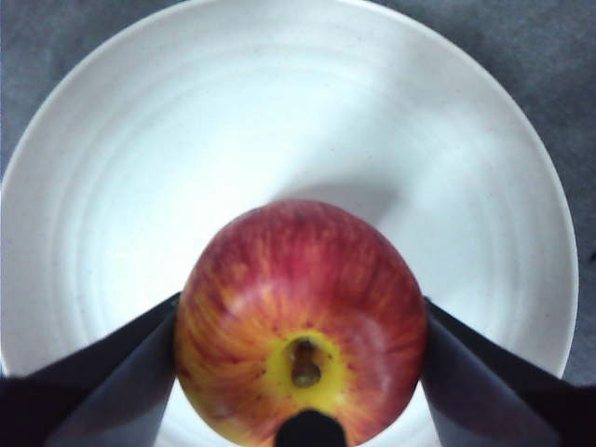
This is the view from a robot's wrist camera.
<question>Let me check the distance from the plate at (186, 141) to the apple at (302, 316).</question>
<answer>95 mm</answer>
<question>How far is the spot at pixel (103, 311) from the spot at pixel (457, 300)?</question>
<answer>141 mm</answer>
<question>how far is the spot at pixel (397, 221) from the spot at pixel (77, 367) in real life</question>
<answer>120 mm</answer>
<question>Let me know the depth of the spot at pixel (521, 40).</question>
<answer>157 mm</answer>
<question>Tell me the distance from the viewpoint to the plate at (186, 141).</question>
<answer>162 mm</answer>
